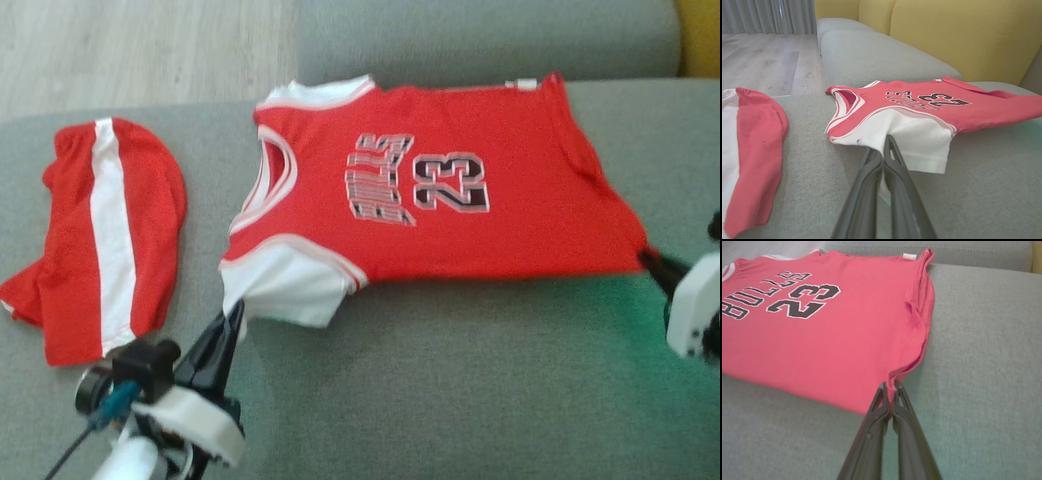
**Camera-to-red jersey seen at (862, 350) range? A rough figure will do. Use a full sentence.**
From where the picture was taken, the red jersey seen at (862, 350) is about 18 centimeters away.

**Camera-to-point (994, 445) range? A rough figure will do. Use a full sentence.**
From where the picture was taken, point (994, 445) is about 14 centimeters away.

**Camera-to-point (828, 372) range? A rough figure will do. Use a full sentence.**
From where the picture was taken, point (828, 372) is about 16 centimeters away.

**Camera-to-point (806, 459) range? A rough figure will do. Use a full sentence.**
From where the picture was taken, point (806, 459) is about 15 centimeters away.

